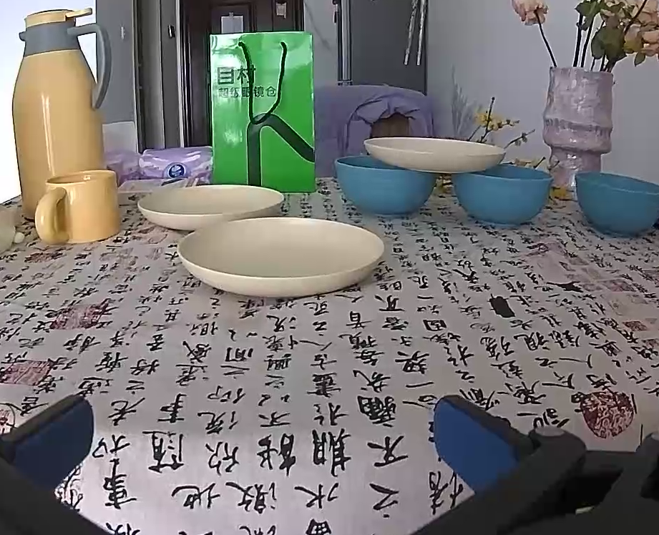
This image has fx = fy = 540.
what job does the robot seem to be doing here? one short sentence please it seems to be sorting or stacking dishes on a table.
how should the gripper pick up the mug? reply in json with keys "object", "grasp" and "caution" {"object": "mug", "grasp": "close the jaws around the handle or the sides of the body", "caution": "keep it upright and don't bump the thermos behind it"}
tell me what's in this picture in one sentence a gripper reaches over a table covered with a calligraphy-print cloth, which holds cream plates, blue bowls, a yellow mug and thermos, a green bag and a vase of flowers.
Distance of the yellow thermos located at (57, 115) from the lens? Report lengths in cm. about 65.5 centimeters
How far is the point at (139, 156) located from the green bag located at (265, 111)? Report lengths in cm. about 23.7 centimeters
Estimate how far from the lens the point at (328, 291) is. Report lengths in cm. about 45.2 centimeters
